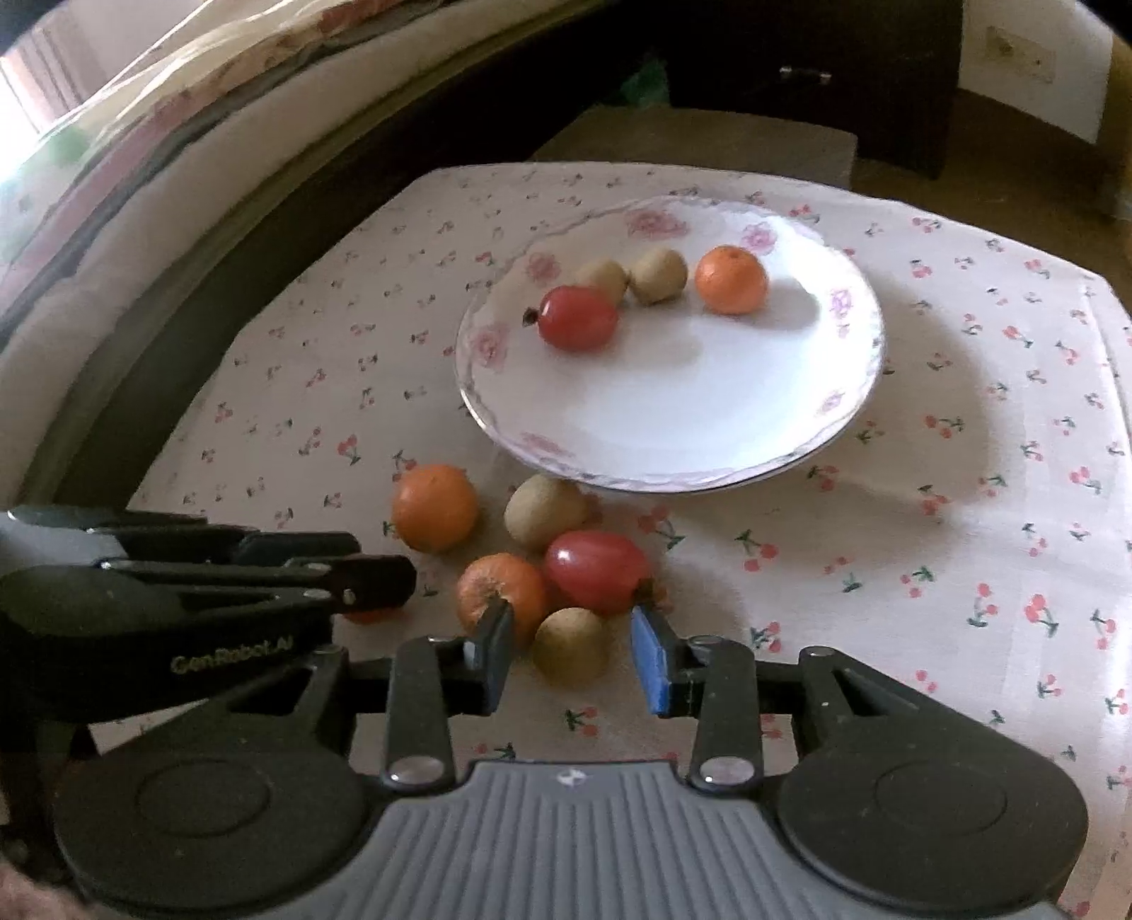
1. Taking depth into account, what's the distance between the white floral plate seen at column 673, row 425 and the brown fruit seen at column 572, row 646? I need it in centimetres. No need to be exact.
10 centimetres
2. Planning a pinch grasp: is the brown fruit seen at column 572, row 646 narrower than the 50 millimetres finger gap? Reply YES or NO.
YES
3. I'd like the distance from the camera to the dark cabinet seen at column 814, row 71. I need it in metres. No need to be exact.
0.63 metres
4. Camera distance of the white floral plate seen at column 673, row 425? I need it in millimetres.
212 millimetres
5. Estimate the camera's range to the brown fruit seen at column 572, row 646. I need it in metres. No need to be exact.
0.16 metres
